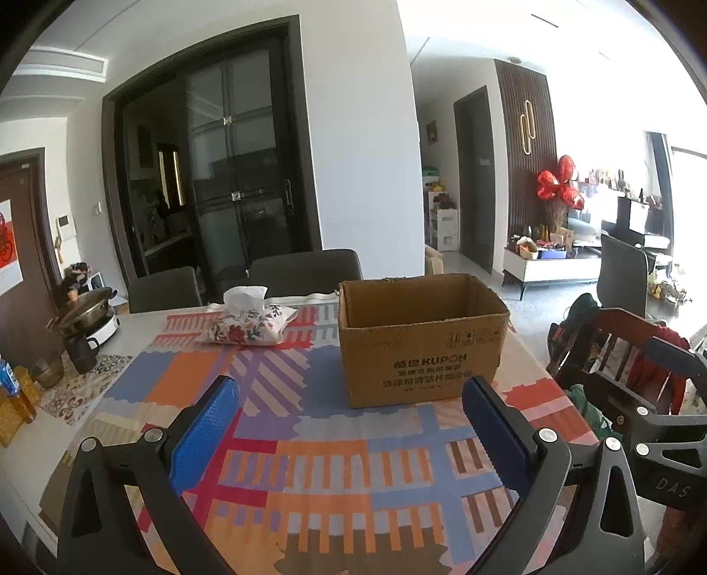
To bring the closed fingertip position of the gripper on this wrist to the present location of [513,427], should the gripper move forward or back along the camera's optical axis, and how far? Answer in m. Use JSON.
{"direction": "back", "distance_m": 0.061}

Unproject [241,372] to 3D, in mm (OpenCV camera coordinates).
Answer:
(-214, 141, 496)

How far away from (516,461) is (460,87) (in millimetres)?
3753

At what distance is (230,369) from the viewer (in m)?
0.50

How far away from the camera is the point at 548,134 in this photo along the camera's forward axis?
1749mm

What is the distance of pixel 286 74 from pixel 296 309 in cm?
145.2

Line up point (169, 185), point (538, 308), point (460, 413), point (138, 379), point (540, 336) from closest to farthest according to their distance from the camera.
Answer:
point (460, 413), point (138, 379), point (540, 336), point (538, 308), point (169, 185)

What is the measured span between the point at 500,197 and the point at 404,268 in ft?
5.17

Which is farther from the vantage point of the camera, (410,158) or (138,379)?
(410,158)

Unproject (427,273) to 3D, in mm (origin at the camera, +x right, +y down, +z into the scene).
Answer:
(488, -175, 1671)

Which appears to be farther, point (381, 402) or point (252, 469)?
point (381, 402)

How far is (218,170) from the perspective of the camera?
1.40 metres

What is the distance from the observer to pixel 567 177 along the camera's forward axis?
183.1 cm

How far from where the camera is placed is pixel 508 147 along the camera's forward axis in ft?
6.20

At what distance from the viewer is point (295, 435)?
35.4 cm

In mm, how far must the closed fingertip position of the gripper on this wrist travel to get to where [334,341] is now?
445

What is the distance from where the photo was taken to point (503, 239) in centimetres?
234.5

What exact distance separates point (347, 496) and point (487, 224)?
3.13 meters

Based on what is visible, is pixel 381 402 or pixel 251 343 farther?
pixel 251 343

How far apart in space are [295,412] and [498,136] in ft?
9.21

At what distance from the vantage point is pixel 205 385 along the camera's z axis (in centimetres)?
45.9

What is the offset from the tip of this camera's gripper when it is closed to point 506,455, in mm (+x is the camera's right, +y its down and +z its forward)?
(51, 15, -64)

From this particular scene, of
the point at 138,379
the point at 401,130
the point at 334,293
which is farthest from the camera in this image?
the point at 401,130

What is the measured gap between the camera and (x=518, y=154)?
1900mm

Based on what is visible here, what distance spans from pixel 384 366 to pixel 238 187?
1.53 m

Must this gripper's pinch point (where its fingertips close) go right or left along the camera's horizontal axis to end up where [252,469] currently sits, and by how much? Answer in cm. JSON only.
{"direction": "left", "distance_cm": 13.0}

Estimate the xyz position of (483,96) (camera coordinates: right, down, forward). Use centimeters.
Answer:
(141.4, -216.4, 200.7)
